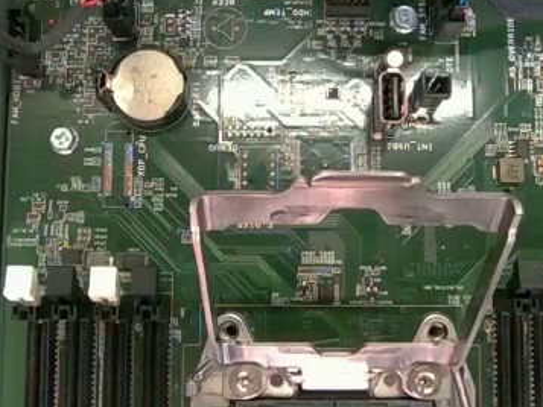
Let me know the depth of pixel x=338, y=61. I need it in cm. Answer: 17.2 cm
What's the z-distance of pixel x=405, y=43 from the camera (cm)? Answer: 17.3 cm
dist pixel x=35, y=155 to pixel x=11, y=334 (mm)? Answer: 49 mm
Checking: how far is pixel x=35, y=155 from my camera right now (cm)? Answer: 16.9 cm
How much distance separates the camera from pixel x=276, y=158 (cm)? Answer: 16.8 cm
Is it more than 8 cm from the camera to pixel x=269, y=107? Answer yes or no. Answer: yes
